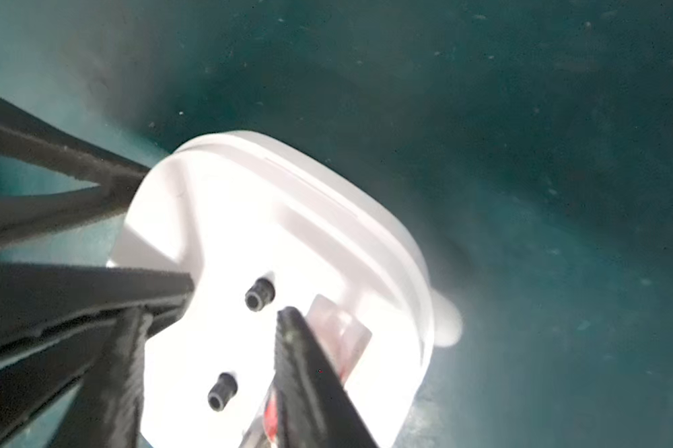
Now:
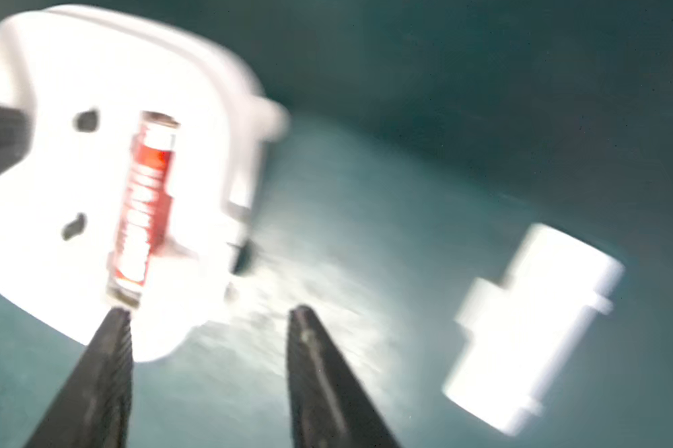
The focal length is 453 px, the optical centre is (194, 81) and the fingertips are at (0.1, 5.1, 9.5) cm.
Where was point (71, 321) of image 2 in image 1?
out of view
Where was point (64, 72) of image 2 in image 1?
[236, 230]
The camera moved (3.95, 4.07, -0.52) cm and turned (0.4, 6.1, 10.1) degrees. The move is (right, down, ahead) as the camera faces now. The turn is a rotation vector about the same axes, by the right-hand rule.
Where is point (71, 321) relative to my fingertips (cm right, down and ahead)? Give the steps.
In image 1: out of view, so can't triangulate
Depth by eye ~ 13.4 cm
Right of the camera ~ -3.6 cm
Down from the camera ~ 6.6 cm
Offset = (right, down, depth) - fingertips = (-3.6, 6.6, 13.4) - (0.1, 5.1, 9.5) = (-3.7, 1.5, 3.9) cm
Is that point where the fingertips would close? no
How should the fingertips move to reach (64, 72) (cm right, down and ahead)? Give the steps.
In image 1: (236, 230)
Lens distortion: small
Without the rotation = (236, 230) rotated by (-0.4, -6.1, -10.1) degrees = (214, 227)
Parallax in y = 227 - 72 = 155 px
Pixels from centre = 227 - 81 = 146 px
Depth = (focal length * move down - pixels from centre * move ahead) / parallax = (453 * 4.07 - 146 * (-0.52)) / 155 = (1843.71 - (-75.92)) / 155 = 1919.63 / 155 = 12.4 cm
Right of the camera = (x - centre x) * depth / focal length = (64 - 194) * 12.4 / 453 = -3.6 cm
Down from the camera = (y - centre y) * depth / focal length = (72 - 81) * 12.4 / 453 = -0.2 cm
Offset = (right, down, depth) - fingertips = (-3.6, -0.2, 12.4) - (0.1, 5.1, 9.5) = (-3.7, -5.3, 2.9) cm
Is that point where the fingertips would close? no
